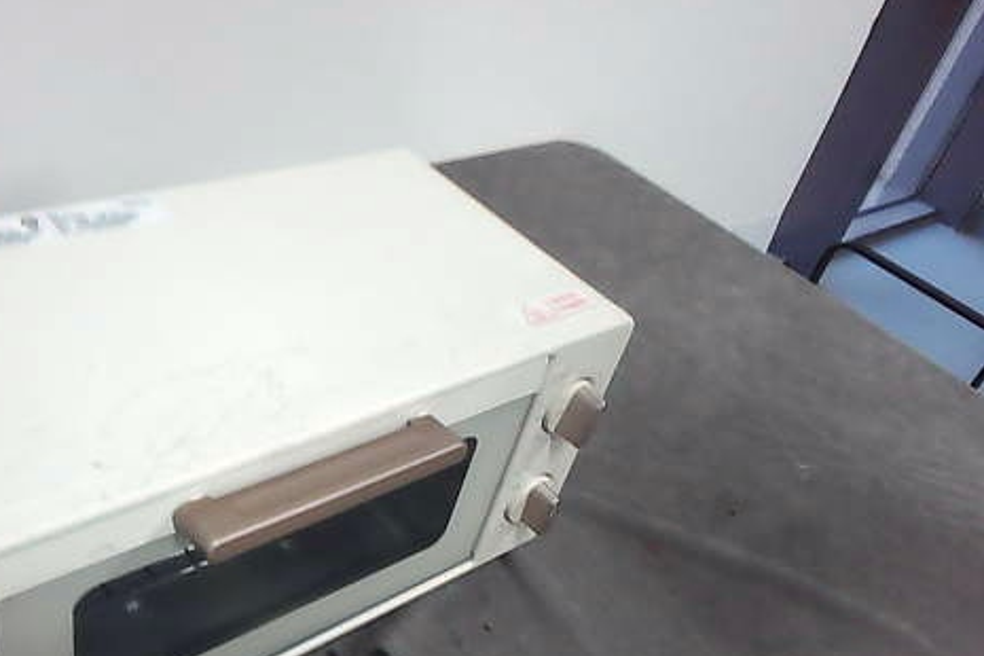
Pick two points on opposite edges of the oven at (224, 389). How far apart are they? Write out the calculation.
Real size ≈ 27.0 cm
Endpoints: (129, 197), (346, 633)
Apparent size = √((346 − 129)² + (633 − 197)²) = 487 px
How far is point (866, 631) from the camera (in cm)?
66.7
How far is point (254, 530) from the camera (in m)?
0.372
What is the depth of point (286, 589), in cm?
48.7
